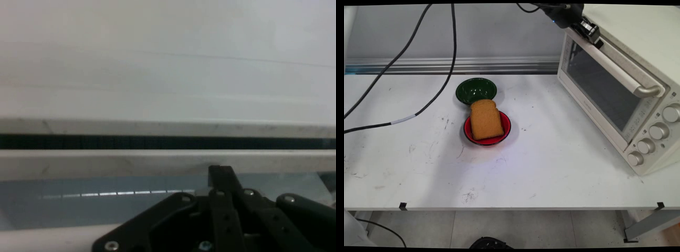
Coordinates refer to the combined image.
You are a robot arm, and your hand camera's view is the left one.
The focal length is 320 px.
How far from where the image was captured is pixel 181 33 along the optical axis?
22.3cm

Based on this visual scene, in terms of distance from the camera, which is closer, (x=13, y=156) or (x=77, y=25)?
(x=13, y=156)

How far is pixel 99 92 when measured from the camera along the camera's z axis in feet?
0.584

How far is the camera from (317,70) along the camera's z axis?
0.237m

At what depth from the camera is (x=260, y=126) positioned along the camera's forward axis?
7.82 inches

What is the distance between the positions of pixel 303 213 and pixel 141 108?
0.318 feet

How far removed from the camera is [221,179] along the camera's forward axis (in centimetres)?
15.5

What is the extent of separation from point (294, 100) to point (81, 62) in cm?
13.9

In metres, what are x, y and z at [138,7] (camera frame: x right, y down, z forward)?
(-0.021, -0.084, 0.227)

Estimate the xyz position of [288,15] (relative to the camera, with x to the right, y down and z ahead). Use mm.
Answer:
(100, -93, 269)

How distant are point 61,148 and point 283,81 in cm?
15.3

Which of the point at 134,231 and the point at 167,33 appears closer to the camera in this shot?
the point at 134,231

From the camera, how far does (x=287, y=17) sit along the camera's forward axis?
0.878 feet

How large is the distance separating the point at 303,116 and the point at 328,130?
22 millimetres

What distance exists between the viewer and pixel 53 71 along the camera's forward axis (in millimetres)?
178

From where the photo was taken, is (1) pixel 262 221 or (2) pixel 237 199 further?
(2) pixel 237 199

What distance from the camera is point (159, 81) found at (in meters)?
0.193
